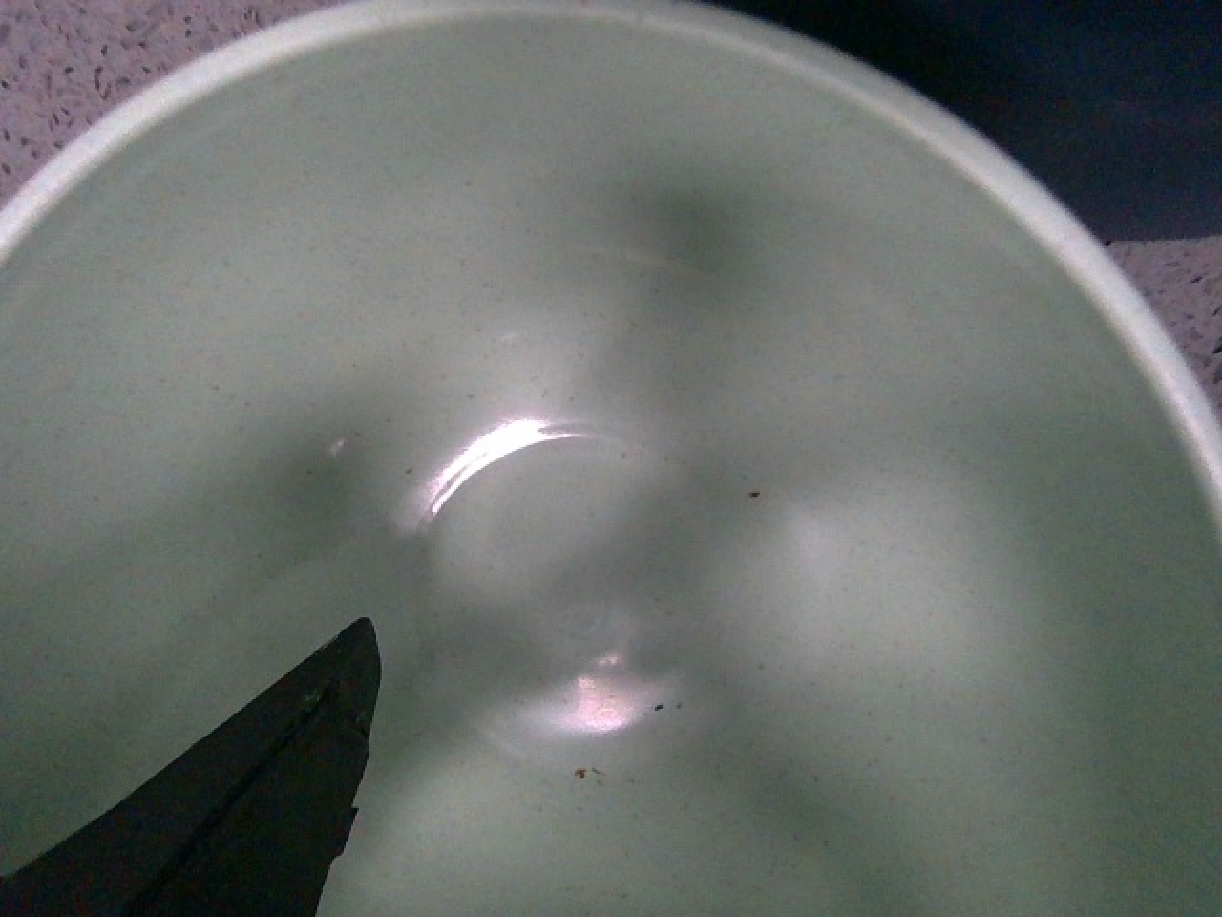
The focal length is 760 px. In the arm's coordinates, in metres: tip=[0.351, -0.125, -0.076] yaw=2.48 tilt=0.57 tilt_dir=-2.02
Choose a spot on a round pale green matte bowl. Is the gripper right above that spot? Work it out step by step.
Round pale green matte bowl: pixel (764, 480)
Going straight down, the gripper lands at: (678, 613)
Error right in the image: about 0.013 m
Error up in the image: about 0.022 m
Image right, in the arm's axes = (cos(yaw), sin(yaw)) = (cos(2.48), sin(2.48)) = (-0.789, 0.614)
Image up, in the arm's axes = (-sin(yaw), cos(yaw)) = (-0.614, -0.789)
Move = error right * image right + error up * image up = 0.013 * (-0.789, 0.614) + 0.022 * (-0.614, -0.789) = (-0.024, -0.009) m
New position = tip + move = (0.351, -0.125) + (-0.024, -0.009) = (0.327, -0.134) m
Distance to move = sqrt((-0.024)^2 + (-0.009)^2) = 0.026 m
Lined up (within 0.02 m)? 0.026 >= 0.02, so no
